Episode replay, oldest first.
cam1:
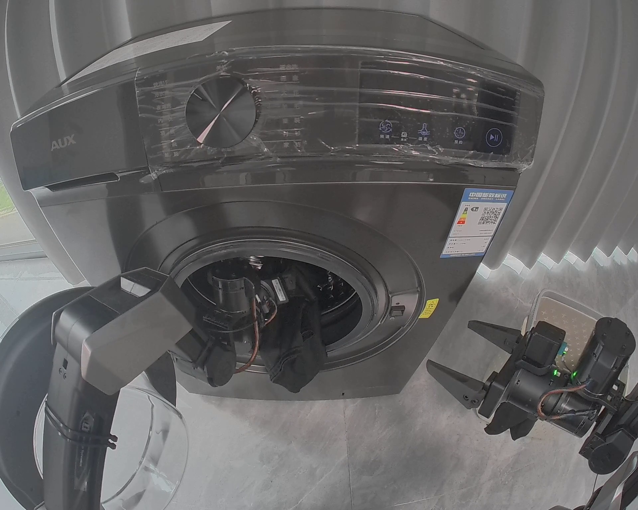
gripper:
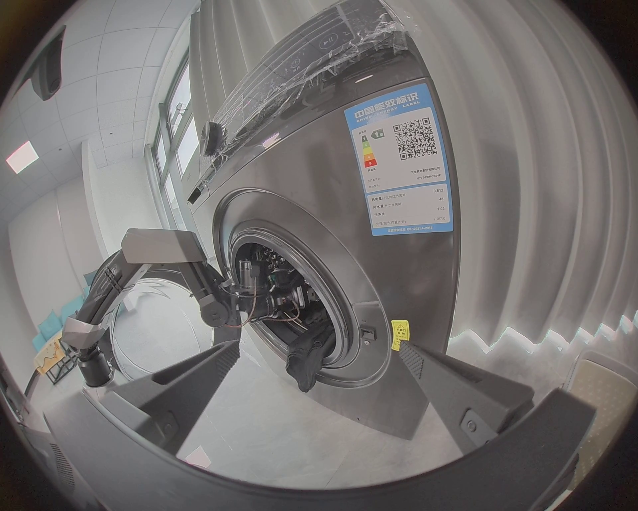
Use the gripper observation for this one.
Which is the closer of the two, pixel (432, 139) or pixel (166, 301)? pixel (432, 139)
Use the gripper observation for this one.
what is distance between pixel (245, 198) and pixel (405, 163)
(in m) 0.224 m
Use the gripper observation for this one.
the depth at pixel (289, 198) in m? 0.188 m
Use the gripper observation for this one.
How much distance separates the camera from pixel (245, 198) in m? 0.244 m
